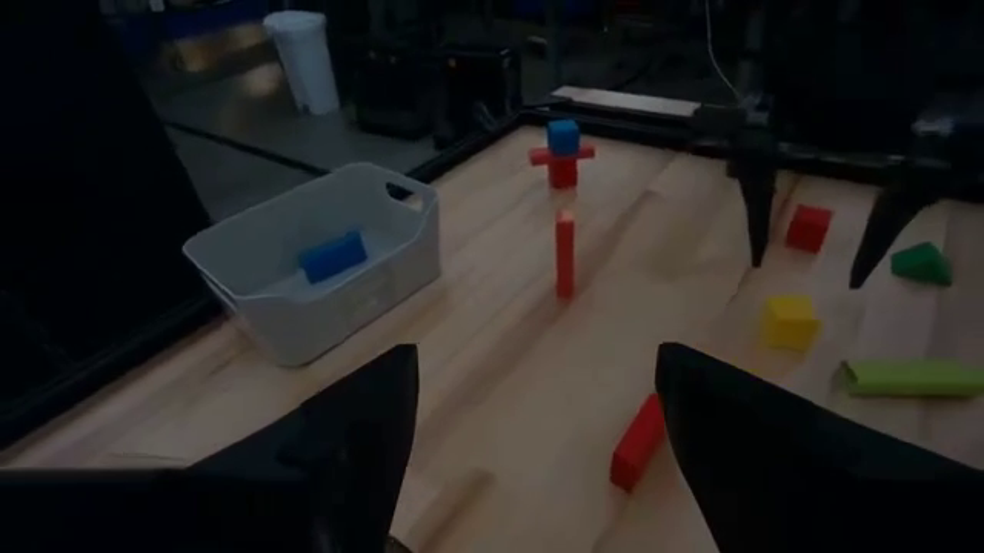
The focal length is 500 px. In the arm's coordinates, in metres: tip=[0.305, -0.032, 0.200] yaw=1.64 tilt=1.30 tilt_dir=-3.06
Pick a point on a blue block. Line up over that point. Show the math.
Blue block: at (335, 255)
Where the gripper would land: below the picture
Gap right in the picture: about -0.175 m
Gap up in the picture: about 0.337 m
Picture right, in the arm's axes = (cos(yaw), sin(yaw)) = (cos(1.64), sin(1.64)) = (-0.069, 0.998)
Picture up, in the arm's axes = (-sin(yaw), cos(yaw)) = (-0.998, -0.069)
Move = gap right * picture right + gap up * picture up = -0.175 * (-0.069, 0.998) + 0.337 * (-0.998, -0.069) = (-0.324, -0.198) m
New position = tip + move = (0.305, -0.032) + (-0.324, -0.198) = (-0.019, -0.230) m
Length of the move = sqrt((-0.324)^2 + (-0.198)^2) = 0.380 m
Lined up before the move (within 0.02 m)? 0.380 >= 0.02, so no
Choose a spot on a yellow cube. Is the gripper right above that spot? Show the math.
Yellow cube: at (791, 324)
Where the gripper would land: below the picture
Gap right in the picture: about 0.201 m
Gap up in the picture: about 0.200 m
Picture right, in the arm's axes = (cos(yaw), sin(yaw)) = (cos(1.64), sin(1.64)) = (-0.069, 0.998)
Picture up, in the arm's axes = (-sin(yaw), cos(yaw)) = (-0.998, -0.069)
Move = gap right * picture right + gap up * picture up = 0.201 * (-0.069, 0.998) + 0.200 * (-0.998, -0.069) = (-0.213, 0.187) m
New position = tip + move = (0.305, -0.032) + (-0.213, 0.187) = (0.092, 0.155) m
Length of the move = sqrt((-0.213)^2 + 0.187^2) = 0.283 m
Lined up (within 0.02 m)? 0.283 >= 0.02, so no
